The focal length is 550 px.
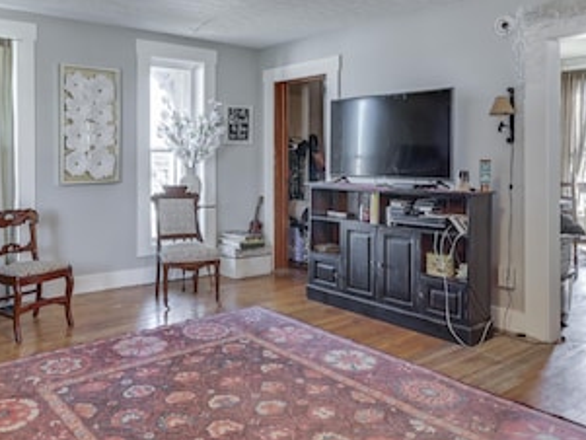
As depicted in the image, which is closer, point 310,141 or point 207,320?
point 207,320

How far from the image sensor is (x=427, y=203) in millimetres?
4237

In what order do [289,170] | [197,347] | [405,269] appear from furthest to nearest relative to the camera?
1. [289,170]
2. [405,269]
3. [197,347]

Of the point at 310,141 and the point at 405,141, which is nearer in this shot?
the point at 405,141

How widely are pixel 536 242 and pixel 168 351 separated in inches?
98.2

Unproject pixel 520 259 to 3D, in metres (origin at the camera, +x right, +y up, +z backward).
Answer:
(1.53, -0.25, -4.02)

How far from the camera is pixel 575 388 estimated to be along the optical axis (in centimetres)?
319

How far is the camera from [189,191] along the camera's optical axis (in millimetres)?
5036

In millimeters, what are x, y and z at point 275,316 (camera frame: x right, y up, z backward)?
(-156, -707, -4236)

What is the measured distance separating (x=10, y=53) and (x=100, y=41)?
0.79 meters

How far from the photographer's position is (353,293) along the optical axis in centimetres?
452

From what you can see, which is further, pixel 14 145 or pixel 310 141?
pixel 310 141

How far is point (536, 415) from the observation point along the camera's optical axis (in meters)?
2.82

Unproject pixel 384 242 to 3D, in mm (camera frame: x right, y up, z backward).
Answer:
(660, -149, -4274)

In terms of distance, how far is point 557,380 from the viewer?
3.29 metres

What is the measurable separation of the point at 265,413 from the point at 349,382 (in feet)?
1.94

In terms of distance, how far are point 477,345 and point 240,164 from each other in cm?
294

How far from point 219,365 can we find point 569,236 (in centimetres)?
292

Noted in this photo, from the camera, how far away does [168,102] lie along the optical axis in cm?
526

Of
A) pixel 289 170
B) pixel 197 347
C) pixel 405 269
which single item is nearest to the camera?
pixel 197 347

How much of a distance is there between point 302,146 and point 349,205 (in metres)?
1.44

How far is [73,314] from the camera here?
160 inches

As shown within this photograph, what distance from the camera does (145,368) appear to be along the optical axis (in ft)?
10.3
